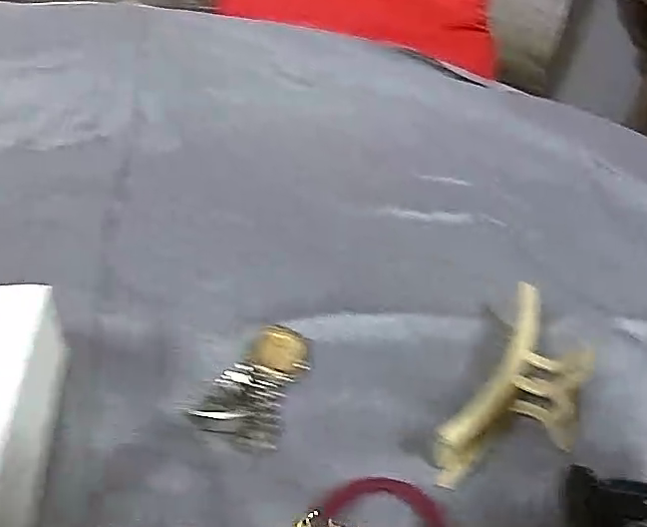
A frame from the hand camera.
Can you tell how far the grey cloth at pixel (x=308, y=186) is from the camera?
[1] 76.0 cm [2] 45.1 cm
[2]
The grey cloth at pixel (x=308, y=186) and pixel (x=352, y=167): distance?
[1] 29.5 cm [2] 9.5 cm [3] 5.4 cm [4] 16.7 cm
[3]
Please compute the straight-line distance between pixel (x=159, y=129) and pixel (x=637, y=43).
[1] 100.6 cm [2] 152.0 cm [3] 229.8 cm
[1]
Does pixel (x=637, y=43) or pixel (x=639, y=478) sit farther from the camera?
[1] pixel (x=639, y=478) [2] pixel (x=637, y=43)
[2]
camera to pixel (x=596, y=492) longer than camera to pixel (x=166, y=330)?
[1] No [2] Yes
[1]
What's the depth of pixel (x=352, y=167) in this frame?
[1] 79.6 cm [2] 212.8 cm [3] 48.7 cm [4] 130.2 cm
[3]
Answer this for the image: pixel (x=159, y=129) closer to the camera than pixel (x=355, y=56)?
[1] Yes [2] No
[1]
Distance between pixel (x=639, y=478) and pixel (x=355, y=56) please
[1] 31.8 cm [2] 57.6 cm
[2]
